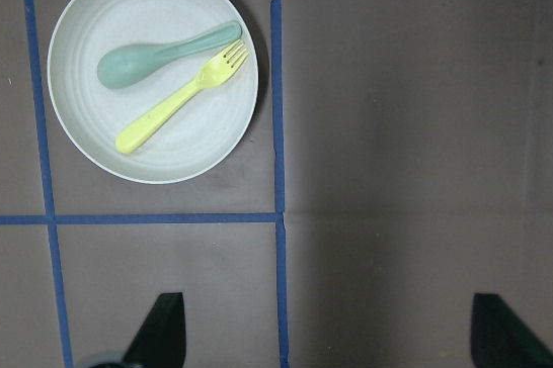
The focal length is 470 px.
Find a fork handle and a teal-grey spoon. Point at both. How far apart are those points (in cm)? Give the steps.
Fork handle: pixel (138, 131), depth ~ 46.0 cm
Teal-grey spoon: pixel (129, 64), depth ~ 45.5 cm
Difference in the image plane ~ 6.6 cm
Depth difference = 46.0 - 45.5 = 0.5 cm
Straight-line distance = sqrt(difference in the image plane**2 + depth difference**2) = sqrt(6.6**2 + 0.5**2) = 6.6 cm
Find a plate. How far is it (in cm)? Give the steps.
Pixel: (140, 3)
Edges: (48, 73), (257, 73)
Span in pixels = 257 - 48 = 209 px
Physical span ~ 20.2 cm
Distance from the camera = focal length * physical span / span in pixels = 470 * 20.2 / 209 = 45.4 cm
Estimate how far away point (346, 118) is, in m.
0.459
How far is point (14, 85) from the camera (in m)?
0.477
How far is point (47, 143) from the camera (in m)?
0.483
